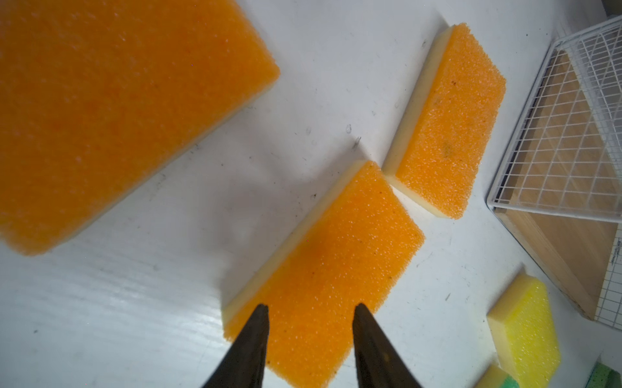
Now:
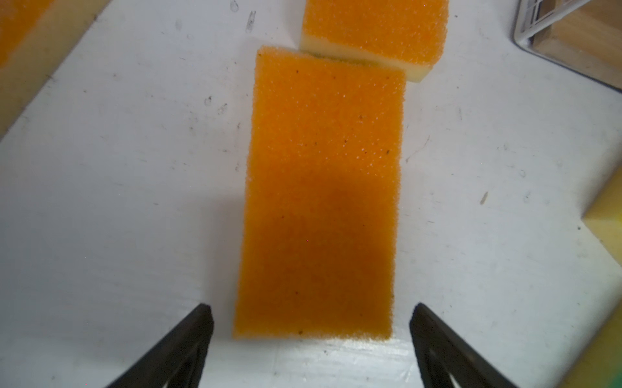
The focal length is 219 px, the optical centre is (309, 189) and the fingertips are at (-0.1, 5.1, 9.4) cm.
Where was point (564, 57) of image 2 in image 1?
[506, 223]
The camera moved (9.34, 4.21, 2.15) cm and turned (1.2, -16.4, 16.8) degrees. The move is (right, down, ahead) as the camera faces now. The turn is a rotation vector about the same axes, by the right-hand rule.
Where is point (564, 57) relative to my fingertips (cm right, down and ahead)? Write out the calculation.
Same point in image 1: (506, 223)
Lens distortion: small
Corrected for the turn = (506, 223) rotated by (-1.2, 16.4, -16.8) degrees = (668, 148)
Disparity in x = 668 - 564 = 104 px
Pixels from centre = 668 - 309 = 359 px
Depth = (focal length * move right - pixels from centre * move ahead) / disparity = (219 * 9.34 - 359 * 2.15) / 104 = (2045.46 - 771.85) / 104 = 1273.61 / 104 = 12.2 cm
Right of the camera ≈ 14.3 cm
Down from the camera ≈ -6.9 cm
Offset = (right, down, depth) - fingertips = (14.3, -6.9, 12.2) - (-0.1, 5.1, 9.4) = (14.4, -12.0, 2.8) cm
Between the fingers? no
